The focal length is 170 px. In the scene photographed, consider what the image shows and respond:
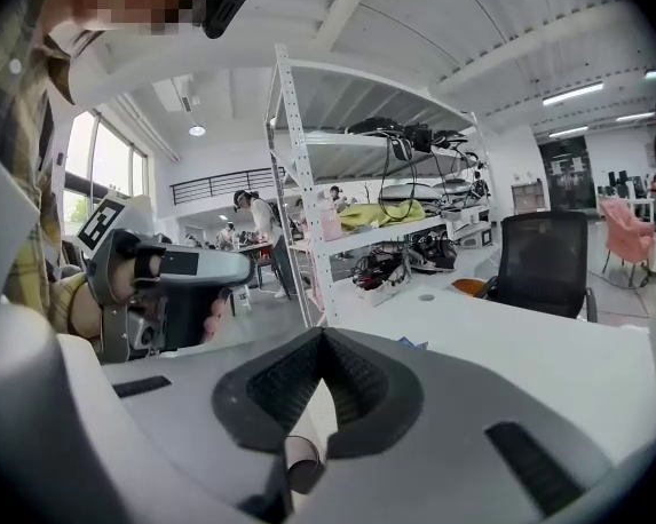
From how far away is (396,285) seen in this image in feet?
3.053

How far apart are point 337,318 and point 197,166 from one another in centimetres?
718.2

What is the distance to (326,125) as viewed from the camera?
1.077 meters

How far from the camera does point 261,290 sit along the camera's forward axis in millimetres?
2806

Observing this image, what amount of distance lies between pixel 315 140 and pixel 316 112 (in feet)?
2.054

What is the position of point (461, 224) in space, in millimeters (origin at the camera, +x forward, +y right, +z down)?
(1759, 1615, -412)

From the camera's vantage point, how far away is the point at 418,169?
1.288m

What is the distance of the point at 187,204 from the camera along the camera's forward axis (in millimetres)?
4873

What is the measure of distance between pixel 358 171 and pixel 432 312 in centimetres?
107.0

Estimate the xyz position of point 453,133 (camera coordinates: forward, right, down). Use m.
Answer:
(0.968, 1.008, -0.984)

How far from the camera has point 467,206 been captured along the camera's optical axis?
1120 millimetres

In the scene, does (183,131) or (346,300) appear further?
(183,131)

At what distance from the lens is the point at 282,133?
1.035 m

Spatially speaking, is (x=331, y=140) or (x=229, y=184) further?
(x=229, y=184)

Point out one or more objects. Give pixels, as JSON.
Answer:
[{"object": "wrapper", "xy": [416, 346]}]

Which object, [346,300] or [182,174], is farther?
[182,174]

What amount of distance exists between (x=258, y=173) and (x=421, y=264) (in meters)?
6.488

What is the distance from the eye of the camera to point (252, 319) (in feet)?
6.136
